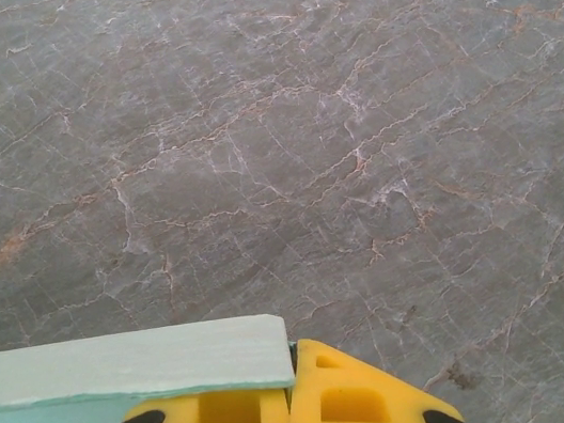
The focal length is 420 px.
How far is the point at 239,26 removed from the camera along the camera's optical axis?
11.29 inches

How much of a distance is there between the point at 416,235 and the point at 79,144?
20.1 centimetres

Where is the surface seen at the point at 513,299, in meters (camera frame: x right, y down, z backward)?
(0.118, 0.045, -0.210)

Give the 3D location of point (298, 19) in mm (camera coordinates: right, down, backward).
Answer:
(12, -134, -289)

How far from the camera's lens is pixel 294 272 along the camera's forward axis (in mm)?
216

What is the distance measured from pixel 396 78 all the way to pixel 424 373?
178 millimetres

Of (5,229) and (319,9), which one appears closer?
(5,229)

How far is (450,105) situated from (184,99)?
16.7 cm

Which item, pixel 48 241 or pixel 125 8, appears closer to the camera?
pixel 48 241

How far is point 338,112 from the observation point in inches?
10.12

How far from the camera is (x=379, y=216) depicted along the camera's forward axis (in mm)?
229

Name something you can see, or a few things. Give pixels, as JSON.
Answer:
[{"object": "box", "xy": [106, 365]}]

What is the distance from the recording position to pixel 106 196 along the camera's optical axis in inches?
9.23

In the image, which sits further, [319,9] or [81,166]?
[319,9]

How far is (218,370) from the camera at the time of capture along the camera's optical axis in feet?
0.247

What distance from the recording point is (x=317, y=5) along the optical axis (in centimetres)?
29.5

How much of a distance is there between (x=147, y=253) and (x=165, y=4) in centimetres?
18.5

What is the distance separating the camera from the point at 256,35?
11.14 inches
